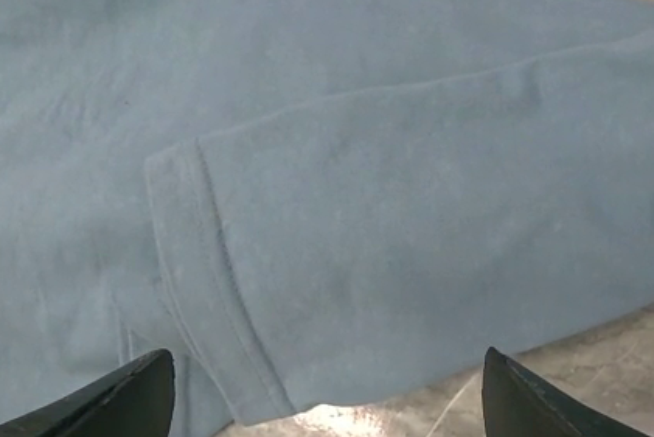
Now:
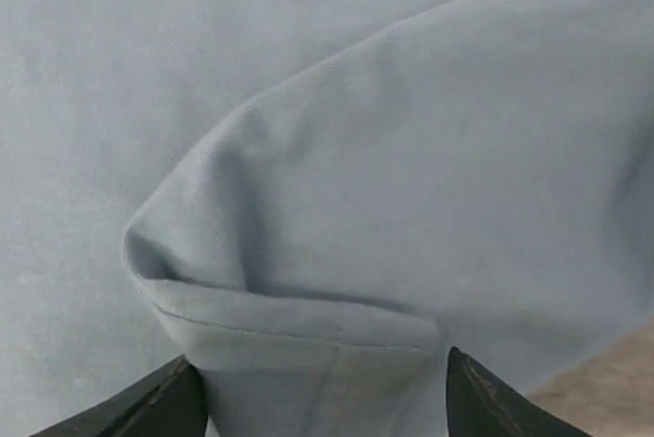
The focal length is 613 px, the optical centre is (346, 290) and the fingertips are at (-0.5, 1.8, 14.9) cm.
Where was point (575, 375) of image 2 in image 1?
[608, 356]
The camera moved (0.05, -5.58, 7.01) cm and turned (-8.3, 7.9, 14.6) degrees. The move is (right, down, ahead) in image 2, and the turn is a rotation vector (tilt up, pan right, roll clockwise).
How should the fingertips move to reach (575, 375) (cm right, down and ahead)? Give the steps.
In image 1: (608, 356)
Lens distortion: small
Corrected for the turn = (608, 356) rotated by (8.3, -7.9, -14.6) degrees = (511, 212)
Parallax in y = 212 - 375 = -163 px
Pixels from centre = 212 - 290 = -78 px
Depth = (focal length · move down - pixels from centre · move ahead) / parallax = (613 · (-5.58) - (-78) · 7.01) / (-163) = (-3420.54 - (-546.78)) / (-163) = -2873.76 / (-163) = 17.6 cm
Right of the camera = (x - centre x) · depth / focal length = (575 - 346) · 17.6 / 613 = 6.6 cm
Down from the camera = (y - centre y) · depth / focal length = (375 - 290) · 17.6 / 613 = 2.4 cm
From the fingertips = (right, down, depth) - fingertips = (6.6, 2.4, 17.6) - (-0.5, 1.8, 14.9) = (7.1, 0.6, 2.7) cm
Between the fingers? no
